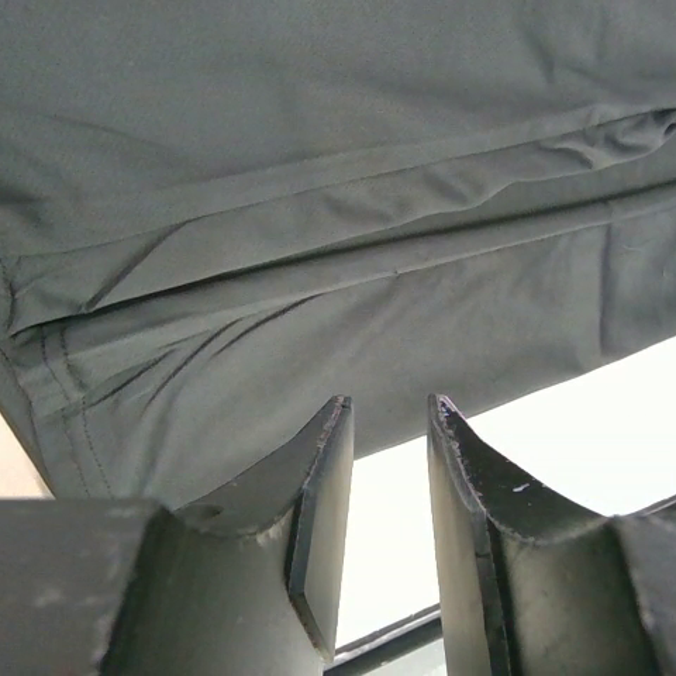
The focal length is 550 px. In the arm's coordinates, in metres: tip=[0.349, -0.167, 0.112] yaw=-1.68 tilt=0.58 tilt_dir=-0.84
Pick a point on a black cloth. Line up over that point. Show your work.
Black cloth: pixel (351, 211)
Where the gripper would land: (298, 296)
Offset right in the picture ≈ 0.025 m
Offset up in the picture ≈ 0.033 m
Picture right, in the arm's axes = (cos(yaw), sin(yaw)) = (cos(-1.68), sin(-1.68)) = (-0.109, -0.994)
Picture up, in the arm's axes = (-sin(yaw), cos(yaw)) = (0.994, -0.109)
Move = offset right * picture right + offset up * picture up = 0.025 * (-0.109, -0.994) + 0.033 * (0.994, -0.109) = (0.030, -0.028) m
Goal = tip + move = (0.349, -0.167) + (0.030, -0.028) = (0.379, -0.195) m
Length of the move = sqrt(0.030^2 + (-0.028)^2) = 0.041 m
Lined up before the move (within 0.02 m)? 0.041 >= 0.02, so no
